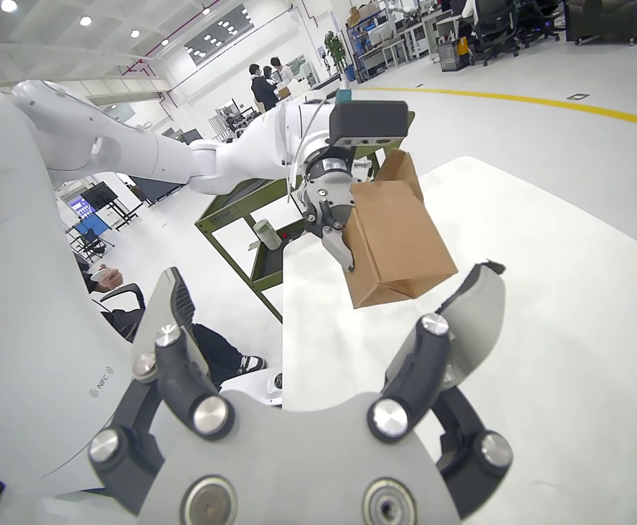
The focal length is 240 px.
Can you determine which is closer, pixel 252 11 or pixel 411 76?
pixel 411 76

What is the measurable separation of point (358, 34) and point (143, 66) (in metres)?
4.804

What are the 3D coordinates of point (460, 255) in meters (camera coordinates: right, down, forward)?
(0.275, 0.009, 0.433)

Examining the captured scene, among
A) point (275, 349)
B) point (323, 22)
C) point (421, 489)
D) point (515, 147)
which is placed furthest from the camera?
point (323, 22)

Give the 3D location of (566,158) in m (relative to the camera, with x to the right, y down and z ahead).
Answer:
(1.526, -0.551, 1.297)

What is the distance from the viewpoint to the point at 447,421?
0.074 m

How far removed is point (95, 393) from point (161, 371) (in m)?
0.315

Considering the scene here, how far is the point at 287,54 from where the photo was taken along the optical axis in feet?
17.222

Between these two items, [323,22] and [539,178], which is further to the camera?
[323,22]

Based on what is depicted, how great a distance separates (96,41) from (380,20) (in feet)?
17.844

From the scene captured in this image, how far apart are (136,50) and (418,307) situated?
7625mm

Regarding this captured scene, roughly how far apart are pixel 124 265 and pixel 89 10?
4.272 metres

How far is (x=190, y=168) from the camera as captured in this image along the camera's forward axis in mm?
457

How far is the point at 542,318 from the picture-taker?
297 mm

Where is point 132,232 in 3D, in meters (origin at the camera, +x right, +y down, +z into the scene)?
(-3.062, -0.309, 3.997)

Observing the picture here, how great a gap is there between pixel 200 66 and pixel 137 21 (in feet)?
4.503

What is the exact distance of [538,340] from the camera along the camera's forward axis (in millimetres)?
283

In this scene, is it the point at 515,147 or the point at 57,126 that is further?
the point at 515,147

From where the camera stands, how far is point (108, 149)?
36.7 cm

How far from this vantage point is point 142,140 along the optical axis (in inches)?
15.77

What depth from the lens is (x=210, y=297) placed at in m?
1.839

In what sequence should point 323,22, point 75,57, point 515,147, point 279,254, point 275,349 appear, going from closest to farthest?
point 279,254 → point 275,349 → point 515,147 → point 75,57 → point 323,22

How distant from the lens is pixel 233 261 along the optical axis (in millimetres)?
875
